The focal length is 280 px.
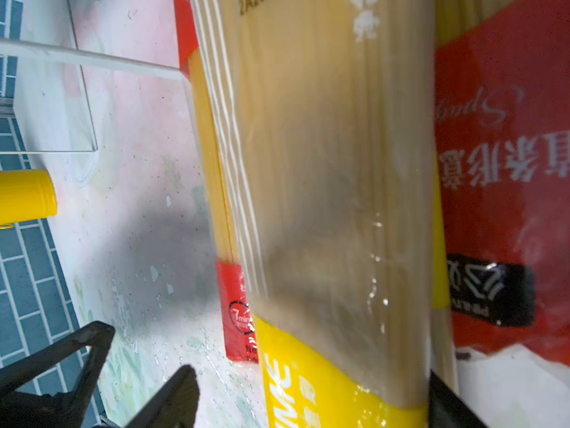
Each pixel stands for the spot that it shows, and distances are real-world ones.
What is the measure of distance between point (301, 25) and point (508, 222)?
0.081 metres

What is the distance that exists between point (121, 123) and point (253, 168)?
28.1 centimetres

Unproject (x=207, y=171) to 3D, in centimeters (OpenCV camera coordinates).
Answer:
(-4.3, -2.2, 15.9)

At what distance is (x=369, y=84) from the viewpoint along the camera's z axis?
6.9 cm

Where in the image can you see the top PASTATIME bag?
[323,172]

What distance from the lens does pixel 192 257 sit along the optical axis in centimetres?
26.7

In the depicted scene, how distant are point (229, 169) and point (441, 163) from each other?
0.080 meters

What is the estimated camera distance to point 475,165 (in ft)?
0.275

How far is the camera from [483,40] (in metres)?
0.077

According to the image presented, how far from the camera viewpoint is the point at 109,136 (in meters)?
0.344

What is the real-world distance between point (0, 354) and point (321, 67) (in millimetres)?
834

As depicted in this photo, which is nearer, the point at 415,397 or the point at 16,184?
the point at 415,397

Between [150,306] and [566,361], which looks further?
[150,306]

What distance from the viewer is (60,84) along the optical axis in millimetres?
424

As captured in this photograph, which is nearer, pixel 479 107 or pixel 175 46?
pixel 479 107

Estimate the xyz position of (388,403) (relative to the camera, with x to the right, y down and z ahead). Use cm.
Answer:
(2.9, 5.0, 7.8)

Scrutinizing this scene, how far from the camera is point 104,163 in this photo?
0.372 metres

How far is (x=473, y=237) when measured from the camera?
8.8 centimetres
